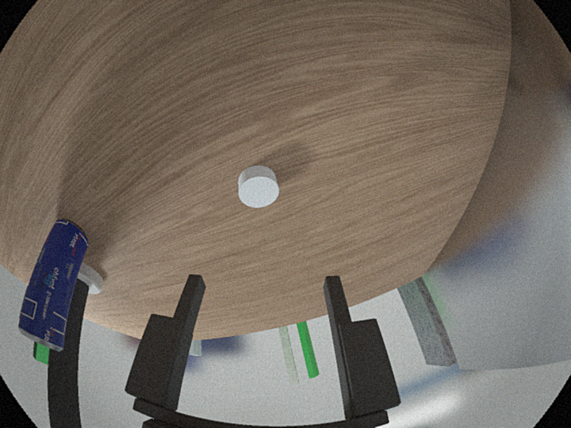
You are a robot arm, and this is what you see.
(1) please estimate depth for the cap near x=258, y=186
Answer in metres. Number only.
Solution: 0.142
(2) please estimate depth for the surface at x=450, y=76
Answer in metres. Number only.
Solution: 0.103
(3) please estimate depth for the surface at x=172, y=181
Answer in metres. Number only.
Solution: 0.139
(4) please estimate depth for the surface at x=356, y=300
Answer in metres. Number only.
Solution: 0.498
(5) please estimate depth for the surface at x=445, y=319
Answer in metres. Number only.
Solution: 0.398
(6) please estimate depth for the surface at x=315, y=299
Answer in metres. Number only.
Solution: 0.400
